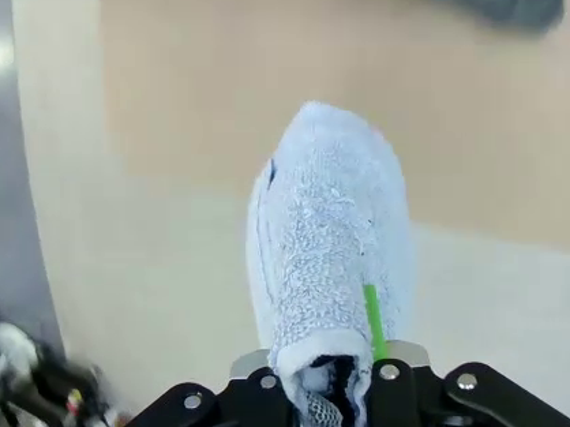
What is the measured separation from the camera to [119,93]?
54.3 cm

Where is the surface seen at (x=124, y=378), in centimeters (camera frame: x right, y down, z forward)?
(-78.3, 82.2, 226.3)

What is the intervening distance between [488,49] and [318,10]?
166 millimetres

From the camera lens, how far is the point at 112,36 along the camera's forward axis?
0.510 meters

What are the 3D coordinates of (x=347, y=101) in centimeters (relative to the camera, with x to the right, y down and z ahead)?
(6.2, -11.0, 47.7)

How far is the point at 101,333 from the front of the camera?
215.7 cm

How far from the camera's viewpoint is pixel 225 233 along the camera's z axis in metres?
1.668

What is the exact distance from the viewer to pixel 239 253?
1.675 meters

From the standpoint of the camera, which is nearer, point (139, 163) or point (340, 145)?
point (340, 145)

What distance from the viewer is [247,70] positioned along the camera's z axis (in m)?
0.489

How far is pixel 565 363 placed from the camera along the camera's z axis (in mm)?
1155

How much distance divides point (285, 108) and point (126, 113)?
0.196 metres

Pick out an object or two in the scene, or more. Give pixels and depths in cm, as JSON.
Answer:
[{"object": "grey-blue cone towel", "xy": [326, 244], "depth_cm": 14.6}]

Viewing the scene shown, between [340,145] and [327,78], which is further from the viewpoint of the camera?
[327,78]

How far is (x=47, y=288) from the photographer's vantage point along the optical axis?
2.151m

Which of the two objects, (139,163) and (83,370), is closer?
(139,163)

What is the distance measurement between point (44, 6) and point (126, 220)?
0.840m

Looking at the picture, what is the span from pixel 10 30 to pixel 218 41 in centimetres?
154.3
